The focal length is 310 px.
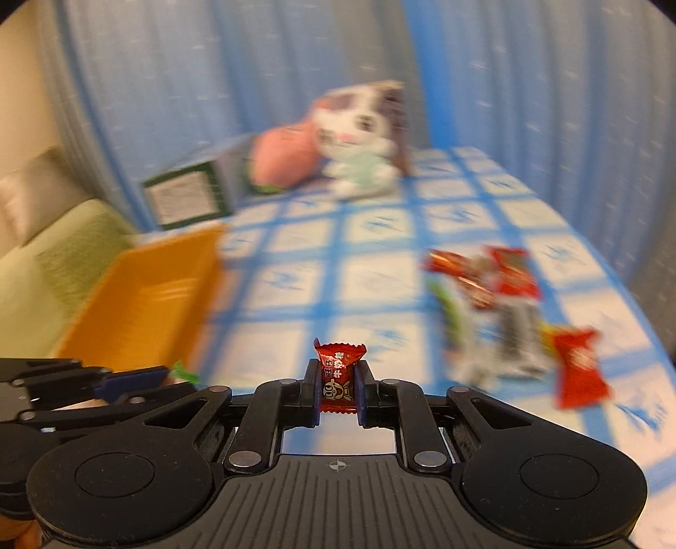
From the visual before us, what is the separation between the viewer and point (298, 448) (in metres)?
0.225

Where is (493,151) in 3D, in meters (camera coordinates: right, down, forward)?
(0.396, -0.356, 0.669)

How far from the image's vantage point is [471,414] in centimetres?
7.3

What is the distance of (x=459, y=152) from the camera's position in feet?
2.170

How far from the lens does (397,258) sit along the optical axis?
0.383m

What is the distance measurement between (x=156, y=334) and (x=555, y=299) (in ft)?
1.573

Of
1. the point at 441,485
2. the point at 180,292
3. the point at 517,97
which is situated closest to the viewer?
the point at 441,485

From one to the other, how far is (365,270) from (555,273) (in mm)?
231

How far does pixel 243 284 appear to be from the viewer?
0.414 m

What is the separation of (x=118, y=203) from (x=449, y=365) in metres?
1.599

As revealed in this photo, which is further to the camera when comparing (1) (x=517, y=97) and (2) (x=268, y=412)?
(1) (x=517, y=97)

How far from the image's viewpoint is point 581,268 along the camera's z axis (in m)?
0.295

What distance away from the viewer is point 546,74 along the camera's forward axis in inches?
18.78

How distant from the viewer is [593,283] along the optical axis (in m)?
0.273

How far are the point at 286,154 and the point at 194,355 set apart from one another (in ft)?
1.427

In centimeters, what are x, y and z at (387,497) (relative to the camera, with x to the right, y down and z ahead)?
(0.9, 3.6, 4.7)

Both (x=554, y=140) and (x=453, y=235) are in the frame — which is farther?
(x=554, y=140)

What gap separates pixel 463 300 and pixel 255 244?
12.79 inches

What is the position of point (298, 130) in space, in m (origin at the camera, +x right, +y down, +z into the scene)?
(-0.079, -0.337, 0.594)

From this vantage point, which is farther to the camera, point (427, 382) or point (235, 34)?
point (235, 34)

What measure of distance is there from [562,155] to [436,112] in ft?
1.113

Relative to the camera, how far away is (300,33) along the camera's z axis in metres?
0.633

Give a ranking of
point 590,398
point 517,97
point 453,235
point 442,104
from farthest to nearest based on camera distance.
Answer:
1. point 442,104
2. point 517,97
3. point 453,235
4. point 590,398
